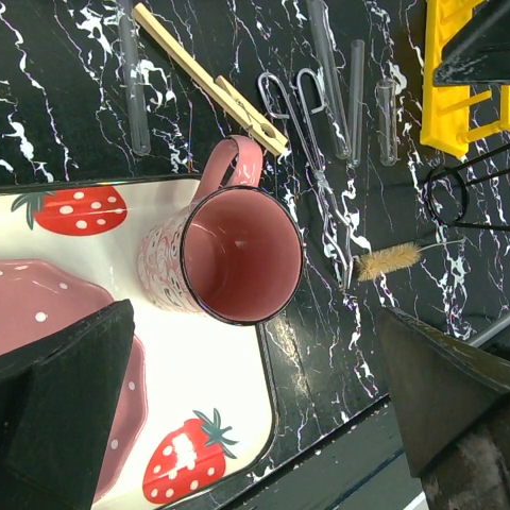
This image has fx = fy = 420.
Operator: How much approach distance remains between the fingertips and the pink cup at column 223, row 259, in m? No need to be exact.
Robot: It's 0.15 m.
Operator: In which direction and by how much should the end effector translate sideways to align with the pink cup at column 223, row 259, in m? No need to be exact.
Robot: 0.03 m to the left to line up with the pink cup at column 223, row 259.
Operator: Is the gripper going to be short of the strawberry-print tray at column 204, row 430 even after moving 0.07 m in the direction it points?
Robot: No.
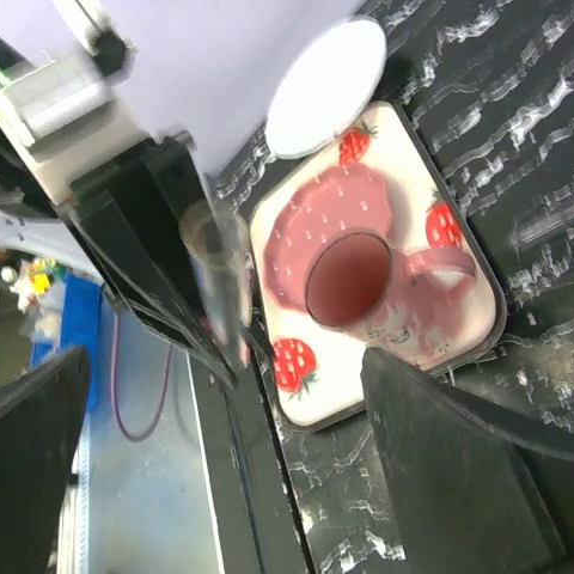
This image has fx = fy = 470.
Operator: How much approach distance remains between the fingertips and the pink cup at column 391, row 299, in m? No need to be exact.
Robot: It's 0.14 m.
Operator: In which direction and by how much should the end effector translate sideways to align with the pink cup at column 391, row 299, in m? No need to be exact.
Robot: 0.12 m to the right to line up with the pink cup at column 391, row 299.
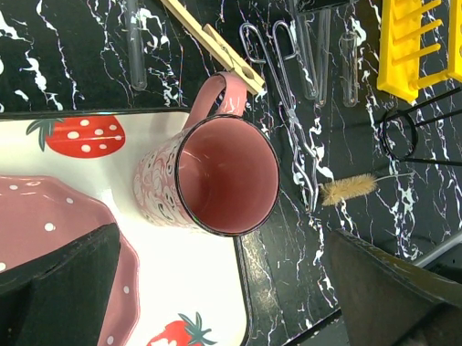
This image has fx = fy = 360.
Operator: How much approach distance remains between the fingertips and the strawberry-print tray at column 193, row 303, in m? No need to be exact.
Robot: It's 0.06 m.
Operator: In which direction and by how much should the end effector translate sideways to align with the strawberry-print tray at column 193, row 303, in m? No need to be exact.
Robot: 0.04 m to the left to line up with the strawberry-print tray at column 193, row 303.
